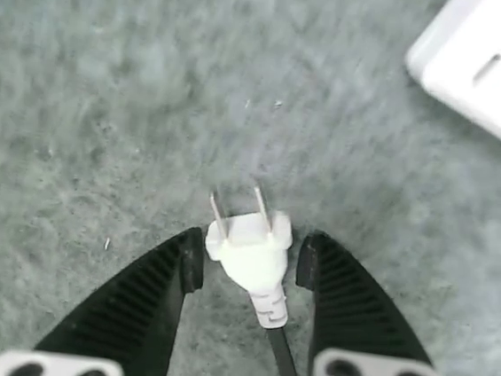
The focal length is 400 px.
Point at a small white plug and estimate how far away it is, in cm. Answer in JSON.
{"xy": [249, 243], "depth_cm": 11.4}
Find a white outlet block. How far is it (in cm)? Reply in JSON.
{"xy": [454, 60], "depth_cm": 8.1}
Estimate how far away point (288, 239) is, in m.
0.115
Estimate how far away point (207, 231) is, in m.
0.129
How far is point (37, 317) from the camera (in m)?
0.156
